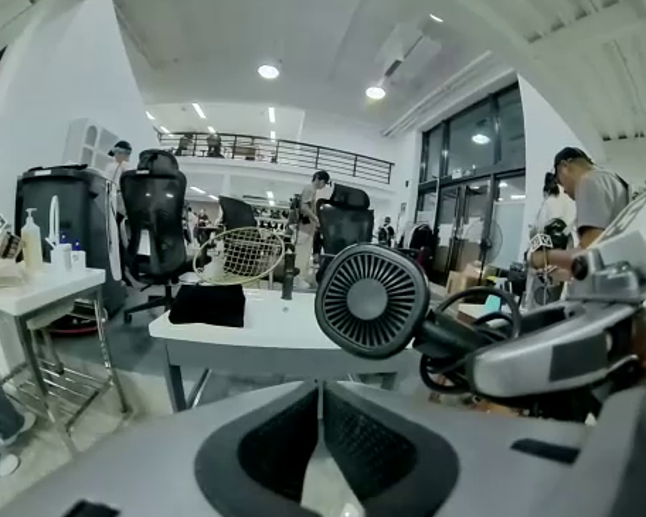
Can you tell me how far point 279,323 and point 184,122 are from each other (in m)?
7.44

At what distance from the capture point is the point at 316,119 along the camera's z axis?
19.954 ft

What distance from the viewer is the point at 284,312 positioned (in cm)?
77.0

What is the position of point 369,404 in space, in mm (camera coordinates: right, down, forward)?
(18, 56, 71)

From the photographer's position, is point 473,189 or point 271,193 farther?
point 271,193

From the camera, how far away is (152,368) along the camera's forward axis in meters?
0.84

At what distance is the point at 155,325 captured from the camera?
1.442 ft

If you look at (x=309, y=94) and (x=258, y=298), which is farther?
(x=309, y=94)

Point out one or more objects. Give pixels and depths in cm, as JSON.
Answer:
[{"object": "dark bag", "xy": [208, 306], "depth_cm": 61.9}]

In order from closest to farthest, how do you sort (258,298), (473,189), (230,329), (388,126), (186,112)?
(230,329), (258,298), (473,189), (186,112), (388,126)

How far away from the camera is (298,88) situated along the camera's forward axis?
5.13 m

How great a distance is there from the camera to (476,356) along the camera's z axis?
0.09 m

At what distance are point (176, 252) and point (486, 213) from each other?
5043 millimetres

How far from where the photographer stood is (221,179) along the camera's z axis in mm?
5808

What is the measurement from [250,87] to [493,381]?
23.465 ft

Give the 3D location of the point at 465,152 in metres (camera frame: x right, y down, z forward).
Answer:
(3.427, -2.627, 4.420)

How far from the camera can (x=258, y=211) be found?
6.29m

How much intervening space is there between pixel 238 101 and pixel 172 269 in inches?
248.17
